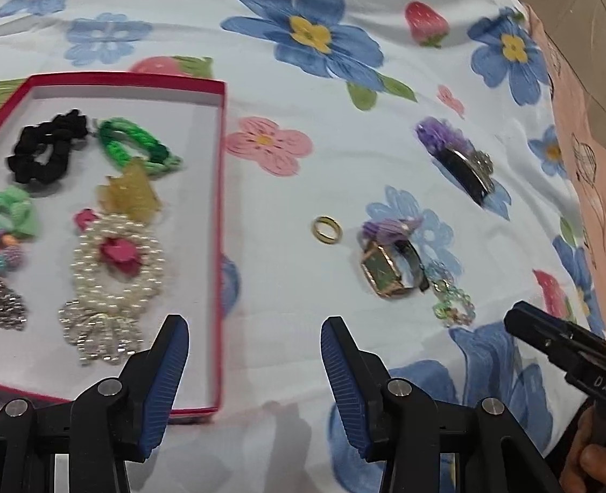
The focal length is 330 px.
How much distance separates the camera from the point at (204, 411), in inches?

Estimated at 5.0 inches.

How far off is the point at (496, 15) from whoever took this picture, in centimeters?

Approximately 54.3 centimeters.

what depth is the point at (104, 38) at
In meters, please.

I'd say 0.295 meters.

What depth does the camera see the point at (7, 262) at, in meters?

It's roughly 0.143 meters from the lens.

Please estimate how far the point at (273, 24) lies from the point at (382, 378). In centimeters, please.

I'd say 51.5 centimeters.

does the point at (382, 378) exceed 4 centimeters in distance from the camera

Yes.

